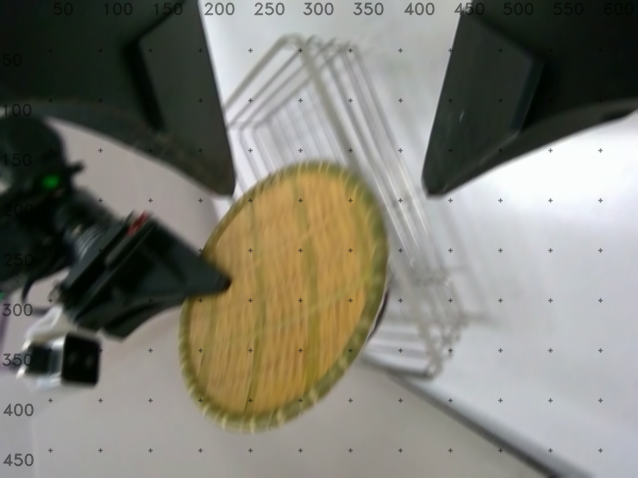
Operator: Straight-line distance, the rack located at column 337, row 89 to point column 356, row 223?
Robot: about 13 inches
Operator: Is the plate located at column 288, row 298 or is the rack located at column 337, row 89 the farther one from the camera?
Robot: the rack
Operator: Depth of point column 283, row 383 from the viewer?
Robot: about 9 inches
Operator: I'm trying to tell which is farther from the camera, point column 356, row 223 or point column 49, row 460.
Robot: point column 49, row 460
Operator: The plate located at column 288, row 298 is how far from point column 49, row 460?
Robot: about 29 inches
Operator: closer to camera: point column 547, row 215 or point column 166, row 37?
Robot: point column 166, row 37
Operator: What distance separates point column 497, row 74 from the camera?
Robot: about 4 inches
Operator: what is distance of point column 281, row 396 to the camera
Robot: about 9 inches
